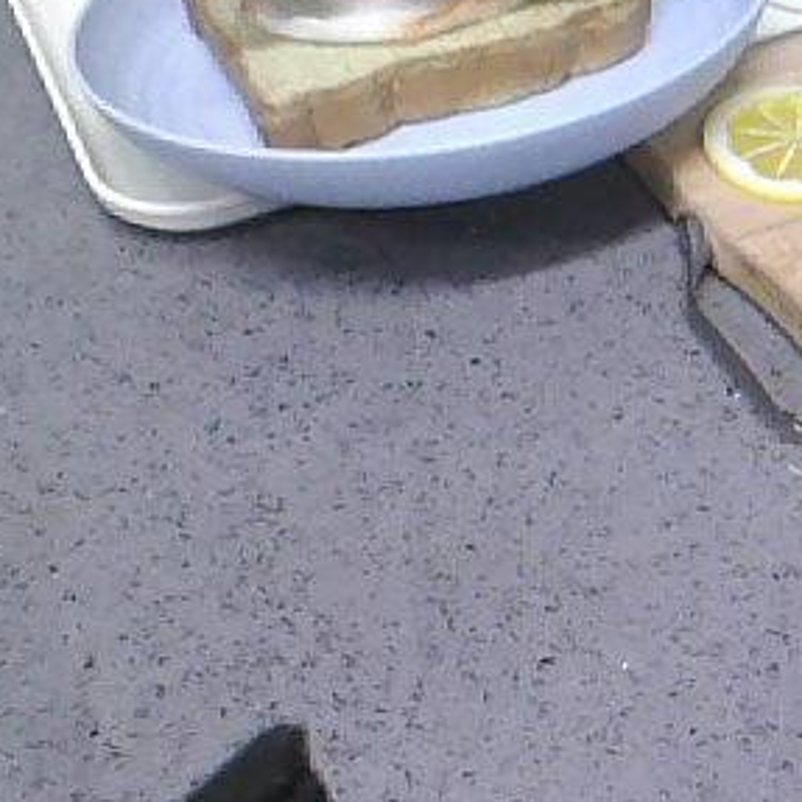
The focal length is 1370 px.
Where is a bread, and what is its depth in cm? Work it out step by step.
Location: (331, 96)
Endpoints: (222, 63), (644, 40)
Apparent size = √((644 − 222)² + (63 − 40)²) = 423 px
True size ≈ 13.4 cm
Depth = focal length × true size / apparent size = 1370 × 13.4 / 423 = 43.4 cm
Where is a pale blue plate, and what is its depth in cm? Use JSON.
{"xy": [149, 74], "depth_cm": 45.7}
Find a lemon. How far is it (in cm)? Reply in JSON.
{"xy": [795, 143], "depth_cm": 42.3}
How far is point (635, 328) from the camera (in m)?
0.401
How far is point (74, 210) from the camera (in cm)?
44.2
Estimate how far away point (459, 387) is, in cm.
38.7
